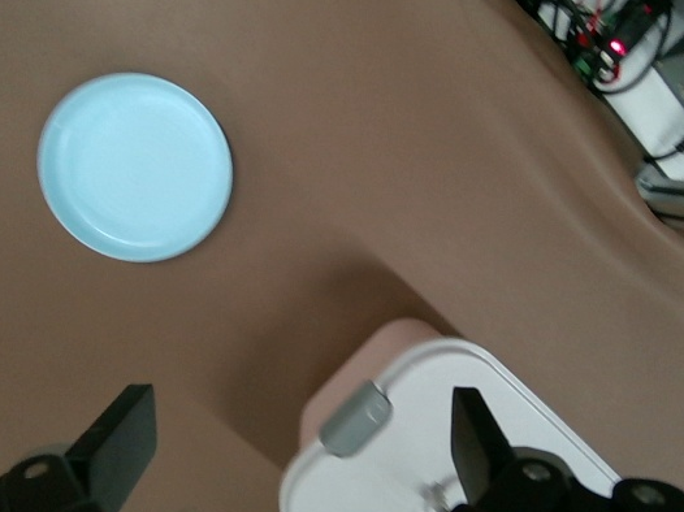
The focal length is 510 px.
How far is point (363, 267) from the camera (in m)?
0.56
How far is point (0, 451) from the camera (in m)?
0.54
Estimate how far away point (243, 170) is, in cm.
53.3
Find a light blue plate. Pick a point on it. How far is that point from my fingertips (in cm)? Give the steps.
Where the fingertips would meet: at (302, 414), depth: about 16.4 cm
Light blue plate: at (135, 160), depth: about 51.1 cm
Ahead = object depth - fingertip depth = 51.1 - 16.4 = 34.7 cm
Right of the fingertips: about -19.2 cm
Down from the fingertips: about -12.7 cm
Total distance = sqrt(ahead^2 + right^2 + down^2) = sqrt(34.7^2 + (-19.2)^2 + (-12.7)^2) = 41.6 cm
